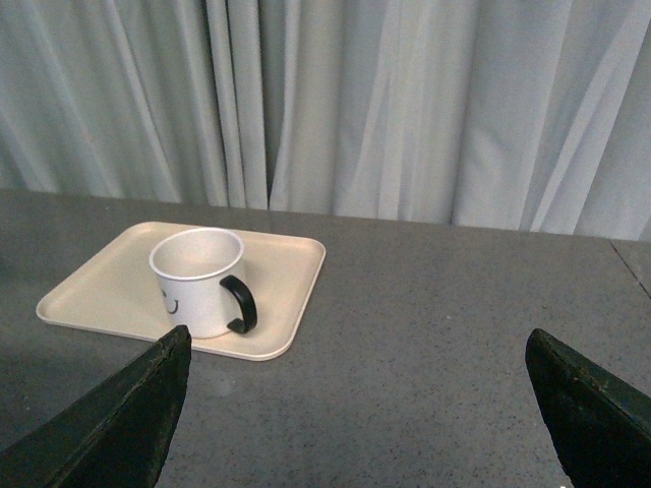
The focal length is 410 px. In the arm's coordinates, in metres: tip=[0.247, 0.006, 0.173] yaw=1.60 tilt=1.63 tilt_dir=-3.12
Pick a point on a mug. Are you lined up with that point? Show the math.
Mug: pixel (197, 264)
Going straight down, the gripper lands: below the image
Gap right in the image ≈ -0.157 m
Gap up in the image ≈ 0.324 m
Image right, in the arm's axes = (cos(yaw), sin(yaw)) = (cos(1.60), sin(1.60)) = (-0.029, 1.000)
Image up, in the arm's axes = (-sin(yaw), cos(yaw)) = (-1.000, -0.029)
Move = gap right × image right + gap up × image up = -0.157 × (-0.029, 1.000) + 0.324 × (-1.000, -0.029) = (-0.319, -0.166) m
Target = tip + move = (0.247, 0.006) + (-0.319, -0.166) = (-0.072, -0.160) m
Distance to move = √((-0.319)² + (-0.166)²) = 0.360 m
Lined up (within 0.02 m)? 0.360 ≥ 0.02, so no
